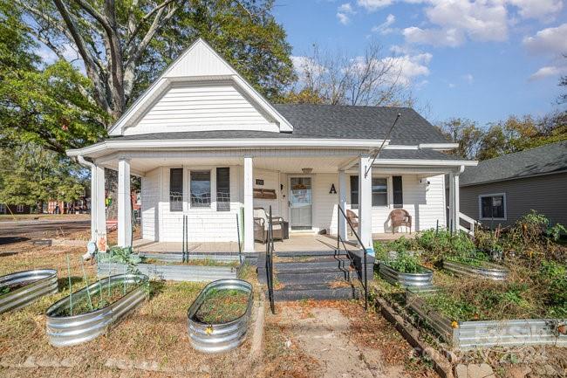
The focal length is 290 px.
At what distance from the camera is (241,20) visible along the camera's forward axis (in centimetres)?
1844

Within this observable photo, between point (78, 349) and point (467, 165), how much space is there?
416 inches

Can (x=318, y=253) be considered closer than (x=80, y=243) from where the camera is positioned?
Yes

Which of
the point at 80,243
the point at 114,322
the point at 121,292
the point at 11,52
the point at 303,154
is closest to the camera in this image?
the point at 114,322

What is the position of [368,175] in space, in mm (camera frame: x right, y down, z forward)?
(2011, -309, 6949)

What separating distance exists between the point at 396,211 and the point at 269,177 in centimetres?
476

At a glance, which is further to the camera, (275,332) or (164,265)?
(164,265)

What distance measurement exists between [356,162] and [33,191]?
155 feet

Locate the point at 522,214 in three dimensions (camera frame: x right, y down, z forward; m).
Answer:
(11.58, 1.22, 14.21)

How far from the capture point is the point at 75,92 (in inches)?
506

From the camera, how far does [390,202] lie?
10781 millimetres

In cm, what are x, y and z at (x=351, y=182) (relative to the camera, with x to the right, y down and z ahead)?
(245, -22, 1063)

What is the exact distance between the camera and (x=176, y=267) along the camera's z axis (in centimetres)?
584

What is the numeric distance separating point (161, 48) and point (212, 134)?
14347 millimetres

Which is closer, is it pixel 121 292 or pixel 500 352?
pixel 500 352

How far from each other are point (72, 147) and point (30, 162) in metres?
30.9

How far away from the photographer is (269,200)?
9.48 meters

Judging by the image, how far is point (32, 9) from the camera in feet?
46.4

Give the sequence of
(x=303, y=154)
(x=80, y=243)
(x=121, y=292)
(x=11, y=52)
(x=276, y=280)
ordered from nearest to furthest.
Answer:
(x=121, y=292)
(x=276, y=280)
(x=303, y=154)
(x=80, y=243)
(x=11, y=52)

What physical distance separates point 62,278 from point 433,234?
8.80m

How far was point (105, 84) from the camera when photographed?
16203mm

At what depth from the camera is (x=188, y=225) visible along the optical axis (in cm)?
875

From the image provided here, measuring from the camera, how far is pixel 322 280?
5695 mm
